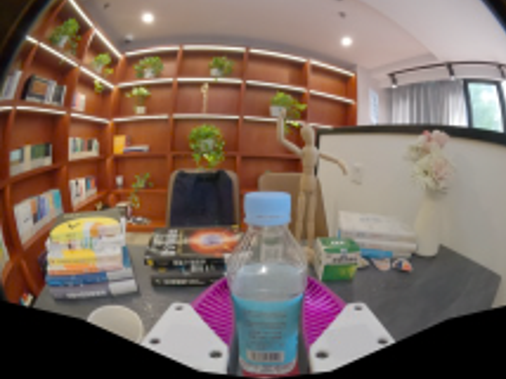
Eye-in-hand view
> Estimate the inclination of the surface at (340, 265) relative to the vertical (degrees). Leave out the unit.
0
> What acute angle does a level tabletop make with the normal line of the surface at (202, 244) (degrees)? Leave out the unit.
88
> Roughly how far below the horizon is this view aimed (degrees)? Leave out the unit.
13
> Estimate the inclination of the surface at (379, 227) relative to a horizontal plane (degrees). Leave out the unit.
3
